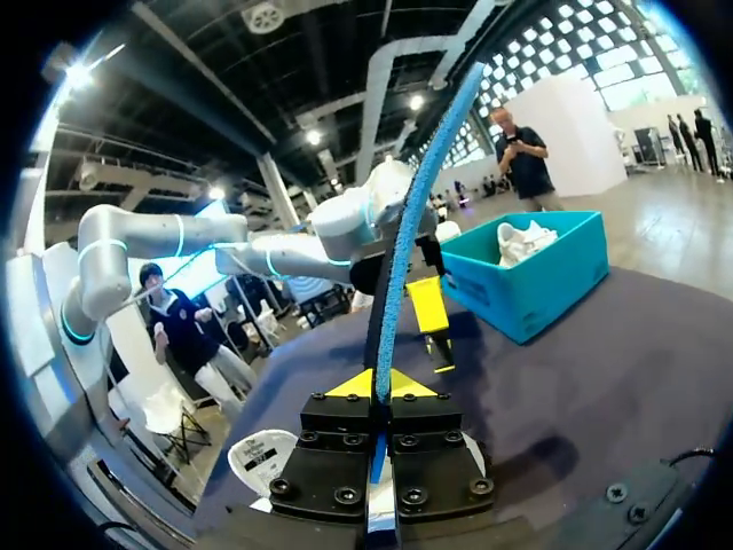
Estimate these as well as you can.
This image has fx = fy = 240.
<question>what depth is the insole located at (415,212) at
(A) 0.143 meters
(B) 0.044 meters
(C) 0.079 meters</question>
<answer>C</answer>
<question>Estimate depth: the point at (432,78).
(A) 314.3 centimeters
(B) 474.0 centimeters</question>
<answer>B</answer>
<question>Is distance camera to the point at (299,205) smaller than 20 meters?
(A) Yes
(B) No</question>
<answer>A</answer>
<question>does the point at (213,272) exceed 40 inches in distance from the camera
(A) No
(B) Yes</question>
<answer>B</answer>
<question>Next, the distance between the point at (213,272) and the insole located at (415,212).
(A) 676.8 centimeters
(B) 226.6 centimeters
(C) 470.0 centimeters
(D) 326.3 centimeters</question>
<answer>B</answer>
